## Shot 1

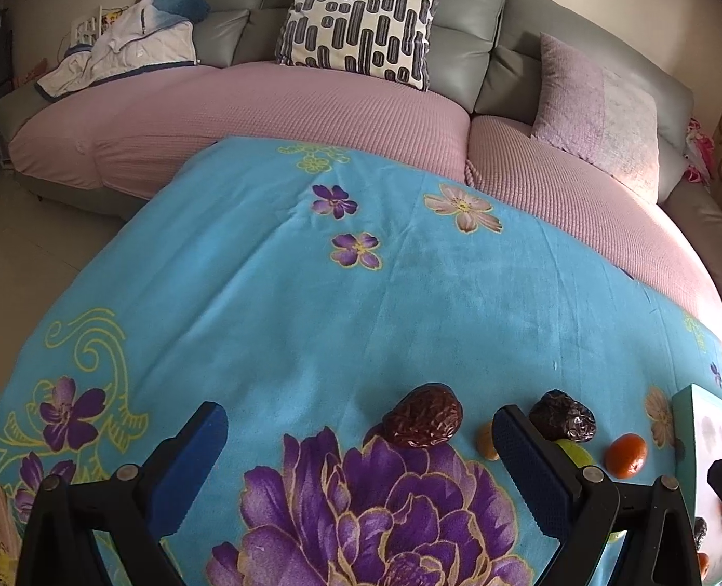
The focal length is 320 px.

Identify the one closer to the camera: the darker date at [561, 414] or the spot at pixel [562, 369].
darker date at [561, 414]
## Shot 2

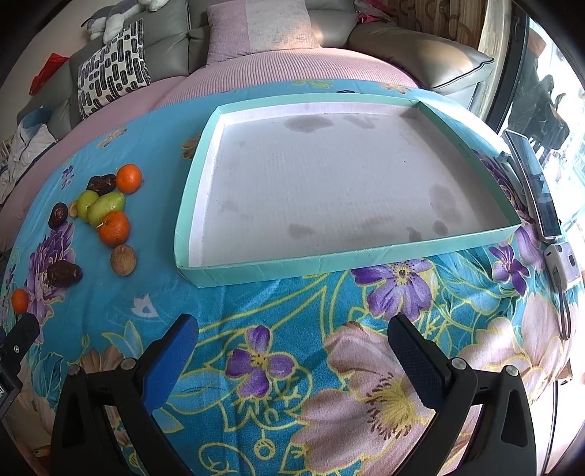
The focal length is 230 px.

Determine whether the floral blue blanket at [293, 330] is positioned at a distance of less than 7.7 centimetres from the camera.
No.
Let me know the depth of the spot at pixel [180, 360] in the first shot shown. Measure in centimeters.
16.1
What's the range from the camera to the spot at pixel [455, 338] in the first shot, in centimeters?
21.0
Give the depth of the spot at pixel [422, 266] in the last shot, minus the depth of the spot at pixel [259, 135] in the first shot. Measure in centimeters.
-25.9
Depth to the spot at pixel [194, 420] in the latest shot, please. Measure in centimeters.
9.8
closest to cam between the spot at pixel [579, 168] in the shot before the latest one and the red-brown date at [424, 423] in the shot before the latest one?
red-brown date at [424, 423] in the shot before the latest one
